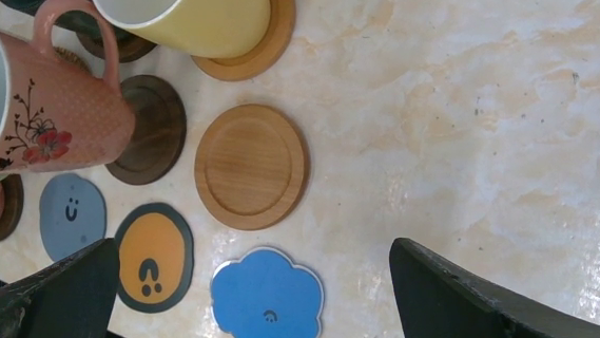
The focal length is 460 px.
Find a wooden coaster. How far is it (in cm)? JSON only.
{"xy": [251, 161], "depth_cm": 32.7}
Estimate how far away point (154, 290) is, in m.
0.366
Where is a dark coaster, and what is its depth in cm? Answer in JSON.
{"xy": [149, 157], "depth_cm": 36.6}
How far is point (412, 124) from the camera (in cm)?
28.6
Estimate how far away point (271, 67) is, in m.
0.328
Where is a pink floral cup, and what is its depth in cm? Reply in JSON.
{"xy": [34, 116], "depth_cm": 24.5}
